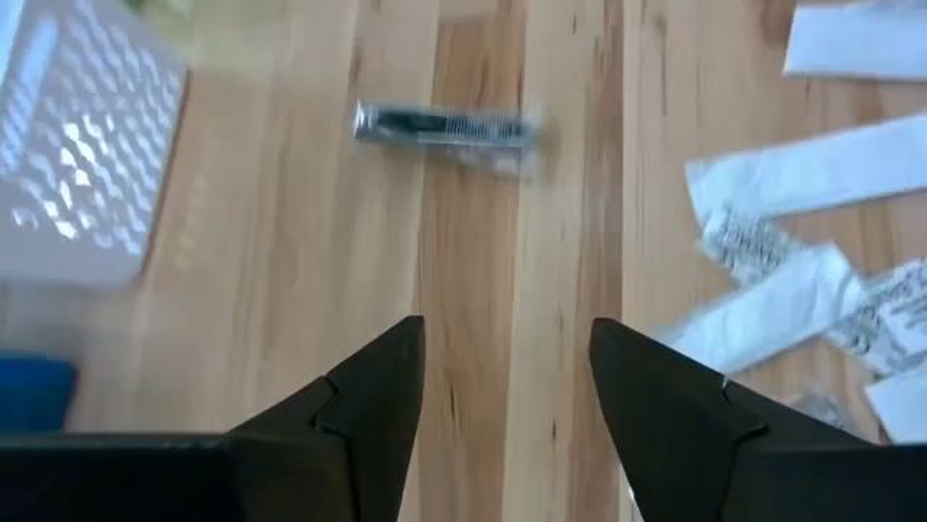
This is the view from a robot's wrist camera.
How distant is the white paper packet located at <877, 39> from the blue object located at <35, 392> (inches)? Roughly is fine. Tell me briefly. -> About 15 in, straight-line.
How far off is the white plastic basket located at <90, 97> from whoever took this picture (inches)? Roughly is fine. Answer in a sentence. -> Its depth is about 8 in.
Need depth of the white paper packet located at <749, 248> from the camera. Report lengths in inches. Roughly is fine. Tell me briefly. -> About 7 in.
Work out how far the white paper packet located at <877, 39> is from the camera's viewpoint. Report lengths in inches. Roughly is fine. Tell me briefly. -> Roughly 7 in from the viewpoint.
